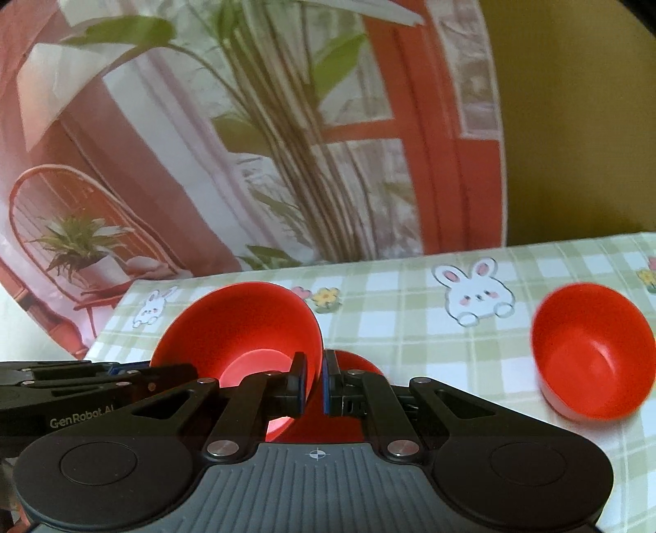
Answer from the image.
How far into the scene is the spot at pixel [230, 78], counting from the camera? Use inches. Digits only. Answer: 10.0
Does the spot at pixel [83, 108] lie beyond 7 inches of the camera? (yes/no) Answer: yes
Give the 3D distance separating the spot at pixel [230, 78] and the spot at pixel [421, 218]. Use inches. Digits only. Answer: 10.5
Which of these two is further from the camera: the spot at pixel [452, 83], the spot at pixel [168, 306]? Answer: spot at pixel [168, 306]
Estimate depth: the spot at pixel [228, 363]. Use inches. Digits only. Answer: 8.0
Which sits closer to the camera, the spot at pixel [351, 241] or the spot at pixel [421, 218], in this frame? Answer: spot at pixel [421, 218]
